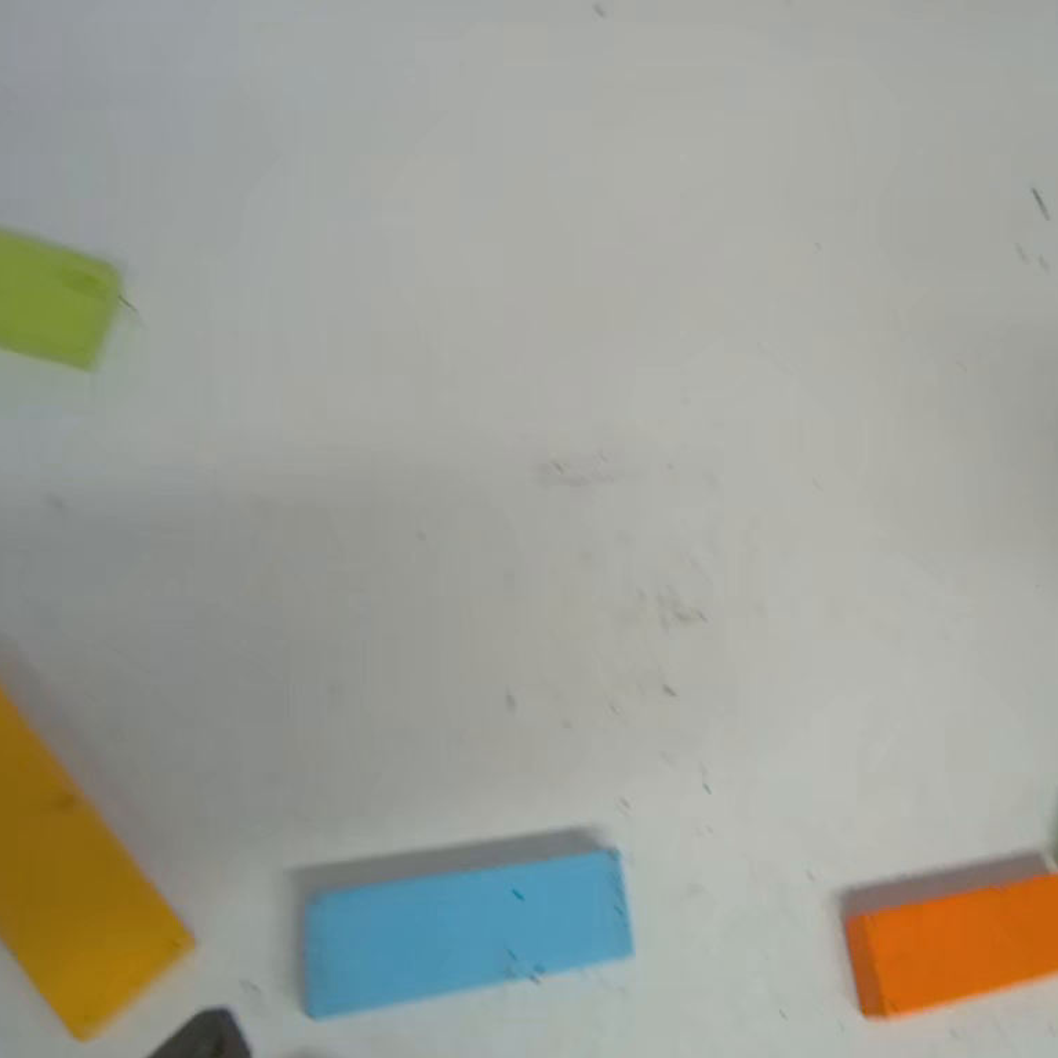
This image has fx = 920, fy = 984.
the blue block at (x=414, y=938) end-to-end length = 8.7 cm.
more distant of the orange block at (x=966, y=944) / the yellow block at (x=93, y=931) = The orange block.
